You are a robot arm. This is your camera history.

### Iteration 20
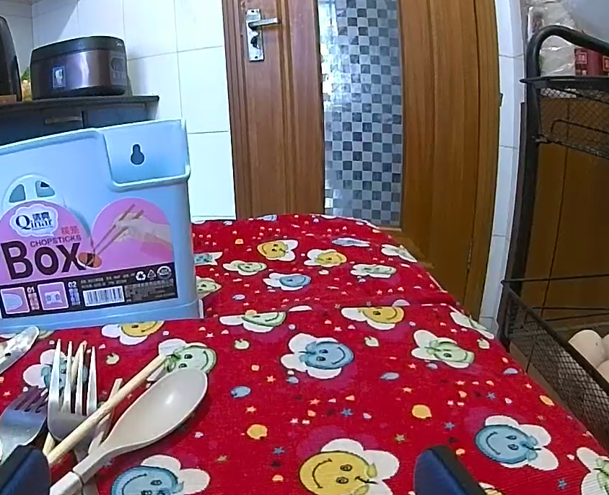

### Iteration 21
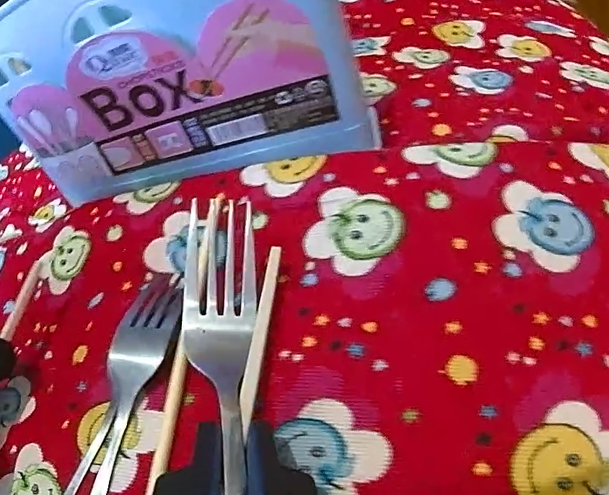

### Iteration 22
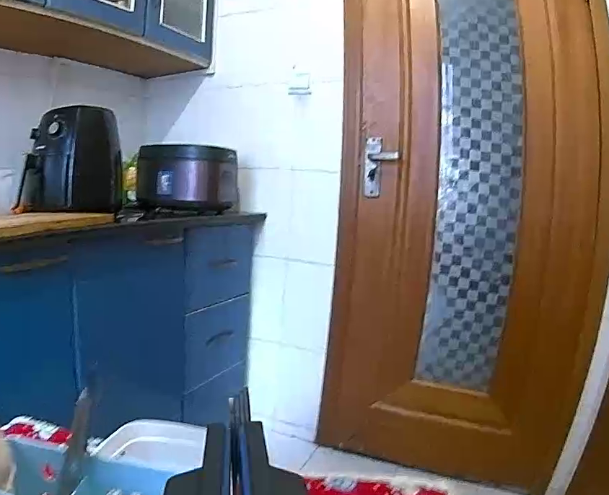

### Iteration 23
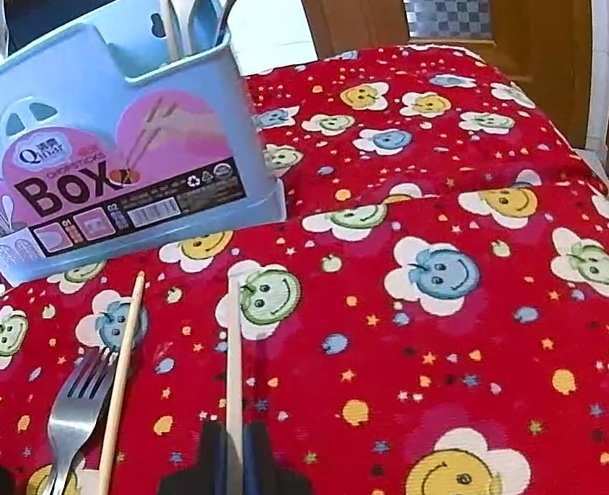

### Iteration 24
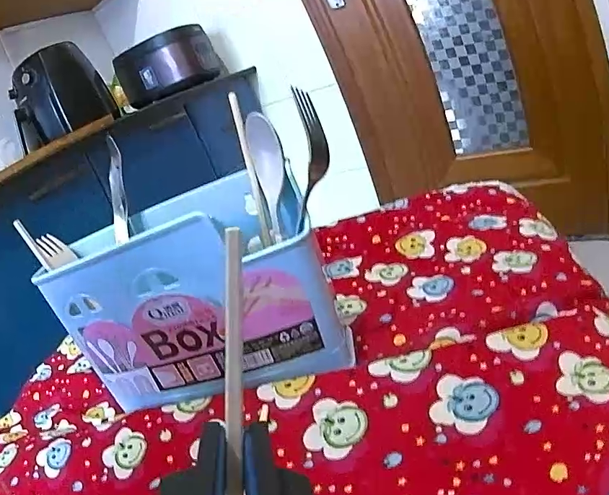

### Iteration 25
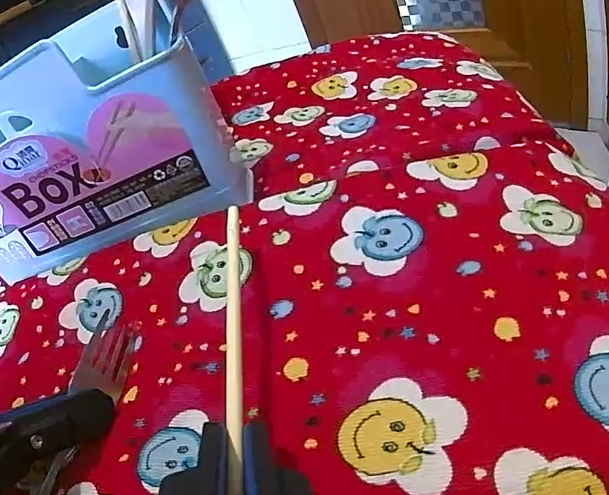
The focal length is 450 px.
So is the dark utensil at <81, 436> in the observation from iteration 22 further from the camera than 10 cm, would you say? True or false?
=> true
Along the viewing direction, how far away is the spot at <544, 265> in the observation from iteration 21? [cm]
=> 13.8 cm
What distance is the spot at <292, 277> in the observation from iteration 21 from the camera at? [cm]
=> 16.7 cm
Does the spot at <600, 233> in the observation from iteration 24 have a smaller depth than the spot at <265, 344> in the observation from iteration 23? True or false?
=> false
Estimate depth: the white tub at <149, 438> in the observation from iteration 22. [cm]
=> 38.2 cm
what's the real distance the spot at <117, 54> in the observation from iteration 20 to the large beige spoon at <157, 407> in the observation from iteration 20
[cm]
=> 134.2 cm
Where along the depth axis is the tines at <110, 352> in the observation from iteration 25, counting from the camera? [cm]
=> 18.7 cm
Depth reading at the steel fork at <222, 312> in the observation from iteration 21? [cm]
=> 15.8 cm
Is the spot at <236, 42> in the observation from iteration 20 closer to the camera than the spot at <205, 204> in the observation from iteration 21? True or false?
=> false
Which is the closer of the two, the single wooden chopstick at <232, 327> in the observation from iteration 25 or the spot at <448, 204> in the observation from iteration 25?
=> the single wooden chopstick at <232, 327> in the observation from iteration 25
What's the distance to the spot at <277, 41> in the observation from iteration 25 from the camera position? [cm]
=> 136.4 cm
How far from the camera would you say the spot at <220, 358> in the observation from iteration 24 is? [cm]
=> 28.2 cm
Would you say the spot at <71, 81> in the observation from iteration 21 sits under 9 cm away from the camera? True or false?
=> false
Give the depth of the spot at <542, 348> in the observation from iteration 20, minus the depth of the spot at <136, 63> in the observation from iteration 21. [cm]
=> 18.4 cm
